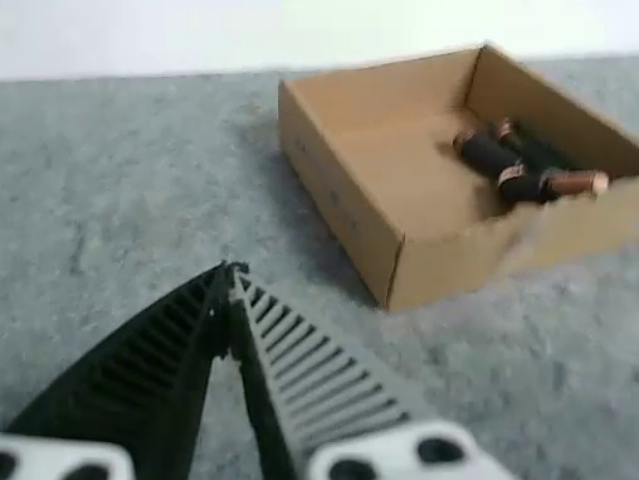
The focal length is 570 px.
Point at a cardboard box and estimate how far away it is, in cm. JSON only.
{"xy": [375, 158], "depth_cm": 36.1}
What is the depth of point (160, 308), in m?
0.11
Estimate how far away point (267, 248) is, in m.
0.30
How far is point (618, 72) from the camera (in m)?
0.45
